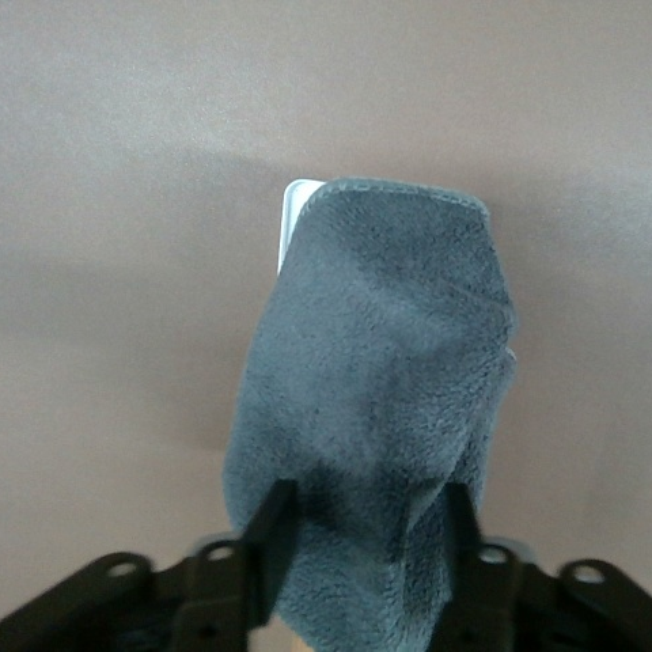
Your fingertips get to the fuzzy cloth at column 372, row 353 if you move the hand 0.1 in to the right, 2.2 in up and 0.2 in back.
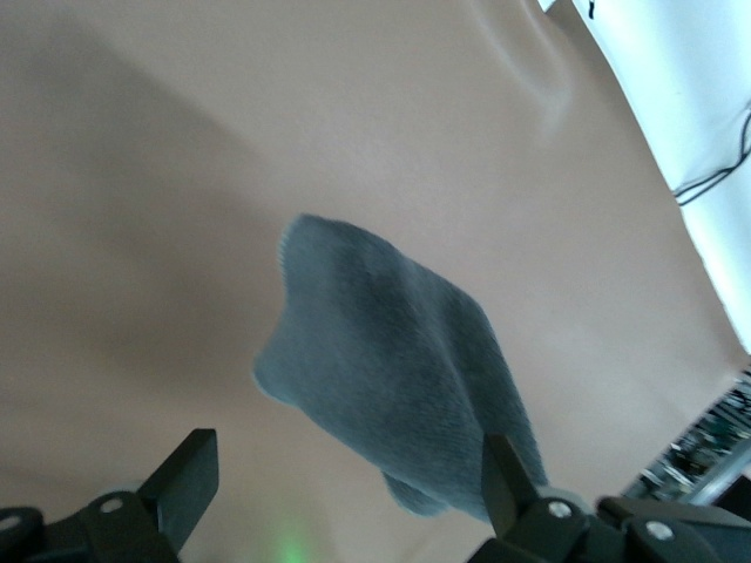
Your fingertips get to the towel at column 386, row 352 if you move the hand 0.5 in to the right, 1.3 in up and 0.9 in forward.
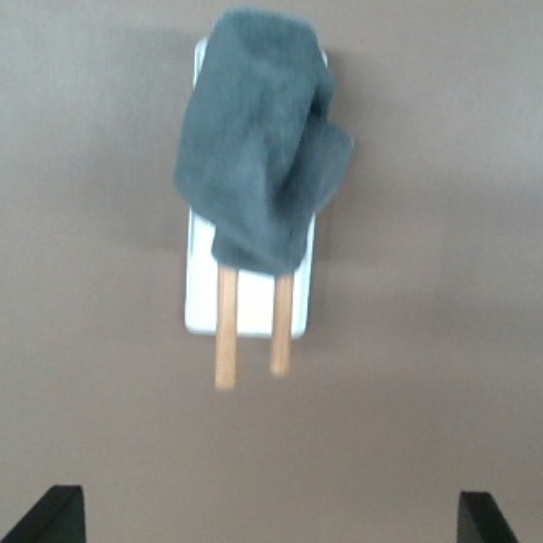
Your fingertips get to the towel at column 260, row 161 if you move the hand 0.8 in to the left, 4.6 in up and 8.0 in forward.
